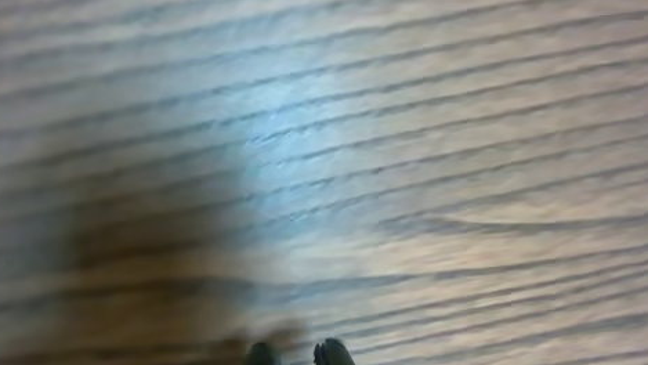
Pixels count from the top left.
Of the spot at pixel x=80, y=235 and the spot at pixel x=463, y=38, the one sitting further away is the spot at pixel x=463, y=38.
From where the picture was taken, the spot at pixel x=647, y=136 is about 0.145 meters away.
The segment joining the spot at pixel x=506, y=307 and the spot at pixel x=549, y=177 has a length of 0.039 meters.
Between the spot at pixel x=31, y=289 and the spot at pixel x=506, y=307, the nearer to the camera turns out to be the spot at pixel x=31, y=289.
The spot at pixel x=340, y=22 appears at a camera distance of 0.117 meters.
The distance between the lens and the spot at pixel x=549, y=177 is 0.134 meters.
